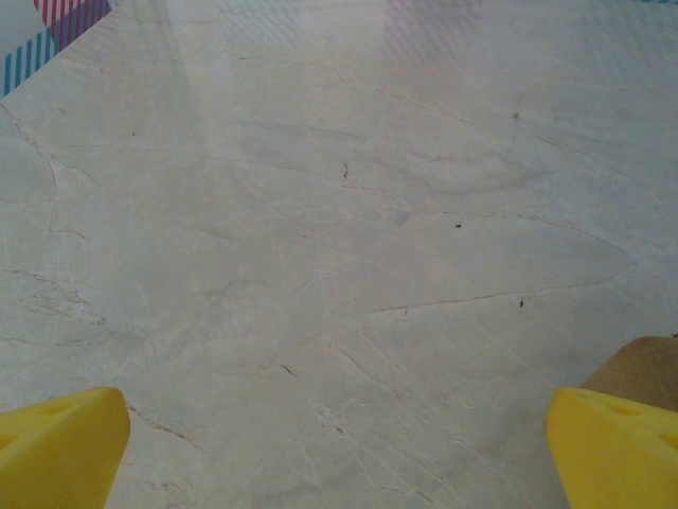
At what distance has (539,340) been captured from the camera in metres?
0.157

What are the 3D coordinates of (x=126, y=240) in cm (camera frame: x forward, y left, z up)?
(18.8, 9.4, 0.7)

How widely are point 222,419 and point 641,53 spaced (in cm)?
35.7

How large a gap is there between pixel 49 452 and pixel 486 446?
0.121m

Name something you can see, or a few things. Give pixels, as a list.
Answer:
- paper box (648, 366)

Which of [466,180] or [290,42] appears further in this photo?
[290,42]

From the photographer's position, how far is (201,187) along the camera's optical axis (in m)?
0.209

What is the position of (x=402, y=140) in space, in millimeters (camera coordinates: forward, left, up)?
(231, -38, 64)

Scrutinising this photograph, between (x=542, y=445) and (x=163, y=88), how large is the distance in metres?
0.278

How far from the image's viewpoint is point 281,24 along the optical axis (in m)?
0.319

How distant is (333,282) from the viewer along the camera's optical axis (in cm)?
17.4

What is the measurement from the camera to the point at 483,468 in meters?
0.131

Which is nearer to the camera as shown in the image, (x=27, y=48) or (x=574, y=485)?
(x=574, y=485)

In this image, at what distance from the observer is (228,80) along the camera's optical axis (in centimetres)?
27.1

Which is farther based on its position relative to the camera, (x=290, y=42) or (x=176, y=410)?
(x=290, y=42)

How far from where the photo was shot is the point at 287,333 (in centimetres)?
16.0

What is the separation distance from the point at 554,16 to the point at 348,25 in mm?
166

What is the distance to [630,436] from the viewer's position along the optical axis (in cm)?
6.8
